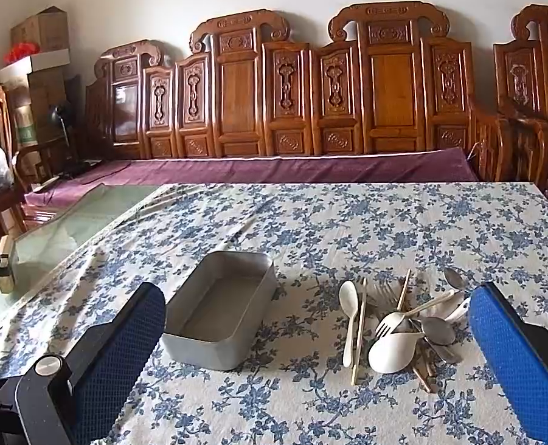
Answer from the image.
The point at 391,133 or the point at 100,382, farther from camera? The point at 391,133.
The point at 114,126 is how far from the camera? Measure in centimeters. 197 cm.
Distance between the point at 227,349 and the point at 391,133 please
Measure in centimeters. 127 cm.
